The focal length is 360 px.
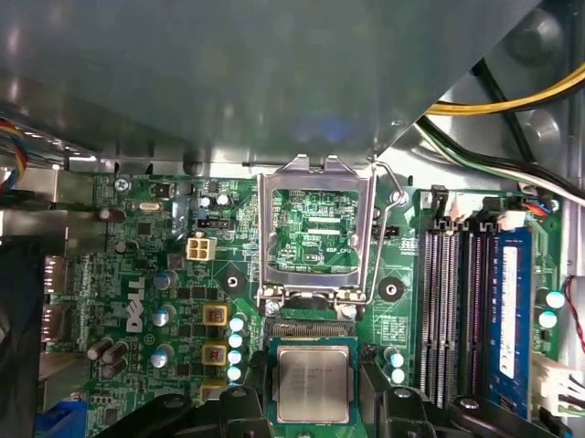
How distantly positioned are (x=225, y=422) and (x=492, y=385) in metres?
0.126

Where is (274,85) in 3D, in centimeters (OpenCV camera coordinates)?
(-0.4, -3.2, 8.3)

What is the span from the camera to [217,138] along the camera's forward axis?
13.2 centimetres

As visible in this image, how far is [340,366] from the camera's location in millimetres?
150

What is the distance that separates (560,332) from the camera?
0.577ft

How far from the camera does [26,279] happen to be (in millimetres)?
116

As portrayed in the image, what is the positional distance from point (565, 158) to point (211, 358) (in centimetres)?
19.9

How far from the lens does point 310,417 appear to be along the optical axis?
150 mm

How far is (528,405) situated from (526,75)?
0.514ft

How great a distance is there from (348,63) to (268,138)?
6.3cm

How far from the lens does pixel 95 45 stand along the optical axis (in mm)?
68

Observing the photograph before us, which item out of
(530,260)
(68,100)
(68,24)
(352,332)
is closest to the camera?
(68,24)

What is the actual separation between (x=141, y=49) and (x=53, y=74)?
2.9 centimetres

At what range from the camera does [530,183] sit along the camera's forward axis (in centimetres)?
16.6

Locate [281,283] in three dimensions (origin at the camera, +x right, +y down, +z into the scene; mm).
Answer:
(-4, 28, 170)

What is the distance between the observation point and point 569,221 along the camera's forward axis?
0.175m

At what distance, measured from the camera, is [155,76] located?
0.081 m

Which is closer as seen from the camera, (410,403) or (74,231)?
(410,403)

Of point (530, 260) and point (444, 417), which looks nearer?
point (444, 417)

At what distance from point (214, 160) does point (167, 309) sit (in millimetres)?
74

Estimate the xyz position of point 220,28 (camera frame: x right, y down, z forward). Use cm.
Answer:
(-1.2, -3.3, 6.0)

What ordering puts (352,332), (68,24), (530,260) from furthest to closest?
(352,332) → (530,260) → (68,24)

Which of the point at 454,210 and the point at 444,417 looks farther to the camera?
the point at 454,210
